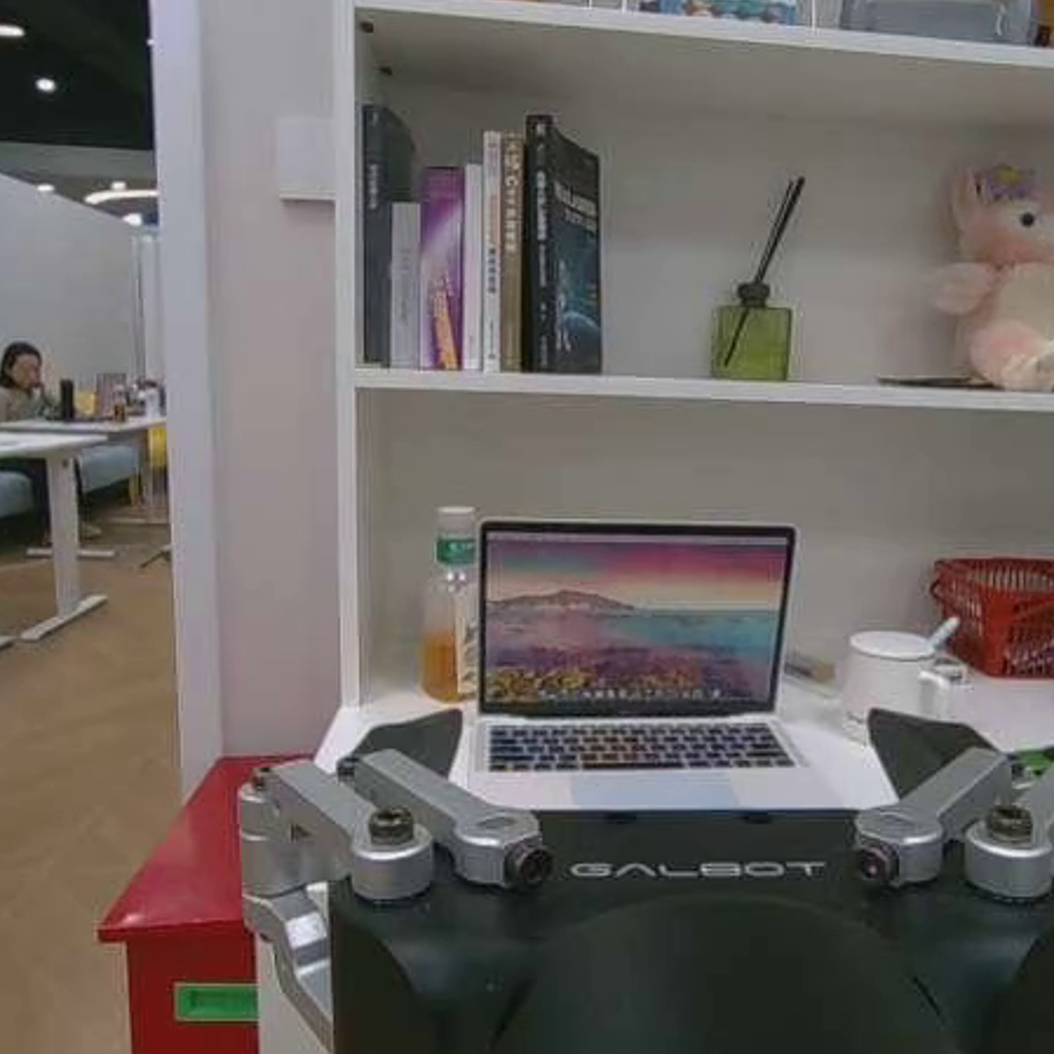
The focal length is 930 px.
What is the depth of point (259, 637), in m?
1.170
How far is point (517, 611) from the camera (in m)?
0.874
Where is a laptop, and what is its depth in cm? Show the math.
Location: (630, 634)
Endpoints: (482, 665), (780, 665)
Span in pixels = 780 - 482 = 298 px
Physical span ≈ 29.4 cm
Distance = focal length · physical span / span in pixels = 930 · 29.4 / 298 = 91.8 cm
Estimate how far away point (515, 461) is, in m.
1.160
